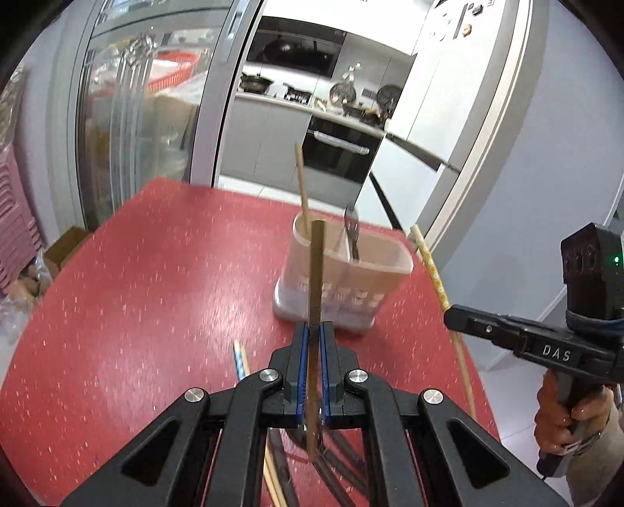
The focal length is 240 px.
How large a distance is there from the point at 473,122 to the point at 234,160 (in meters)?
1.882

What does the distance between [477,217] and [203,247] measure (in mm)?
638

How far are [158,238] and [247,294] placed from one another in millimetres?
207

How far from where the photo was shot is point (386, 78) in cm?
172.2

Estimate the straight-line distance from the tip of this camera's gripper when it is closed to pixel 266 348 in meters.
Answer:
0.182

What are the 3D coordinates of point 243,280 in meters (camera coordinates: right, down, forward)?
(-0.110, 0.022, 0.364)

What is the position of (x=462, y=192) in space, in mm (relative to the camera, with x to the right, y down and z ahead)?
(364, -184, 491)

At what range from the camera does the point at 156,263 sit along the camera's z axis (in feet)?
1.075

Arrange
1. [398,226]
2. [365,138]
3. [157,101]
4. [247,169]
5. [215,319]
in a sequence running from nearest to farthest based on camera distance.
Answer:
[215,319], [157,101], [398,226], [365,138], [247,169]

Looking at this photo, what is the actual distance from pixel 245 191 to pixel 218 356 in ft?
5.862

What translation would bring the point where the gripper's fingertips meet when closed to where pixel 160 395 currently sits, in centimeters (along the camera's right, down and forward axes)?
(-16.5, 10.3, 6.2)

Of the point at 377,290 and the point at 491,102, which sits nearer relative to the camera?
the point at 377,290

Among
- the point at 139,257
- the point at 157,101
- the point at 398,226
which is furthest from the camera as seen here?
the point at 398,226

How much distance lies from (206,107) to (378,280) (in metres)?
0.552

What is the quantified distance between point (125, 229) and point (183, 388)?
33.9cm

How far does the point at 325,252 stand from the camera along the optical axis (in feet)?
0.850

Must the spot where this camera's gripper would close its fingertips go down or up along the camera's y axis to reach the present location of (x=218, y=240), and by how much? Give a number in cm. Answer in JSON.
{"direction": "up", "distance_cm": 8.3}

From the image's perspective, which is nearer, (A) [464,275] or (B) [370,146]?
(A) [464,275]

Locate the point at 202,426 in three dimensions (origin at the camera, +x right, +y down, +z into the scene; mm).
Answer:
(-35, 50, 58)

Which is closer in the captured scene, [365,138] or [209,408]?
[209,408]

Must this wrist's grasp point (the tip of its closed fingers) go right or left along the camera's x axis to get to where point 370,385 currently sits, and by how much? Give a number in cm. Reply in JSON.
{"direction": "right", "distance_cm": 2.0}

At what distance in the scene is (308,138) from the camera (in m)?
1.734

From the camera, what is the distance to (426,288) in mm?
507

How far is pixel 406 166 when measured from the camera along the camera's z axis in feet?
2.861

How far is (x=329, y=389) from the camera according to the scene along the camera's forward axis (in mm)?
75

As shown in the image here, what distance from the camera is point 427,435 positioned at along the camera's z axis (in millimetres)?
53

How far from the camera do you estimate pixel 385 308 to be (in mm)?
414
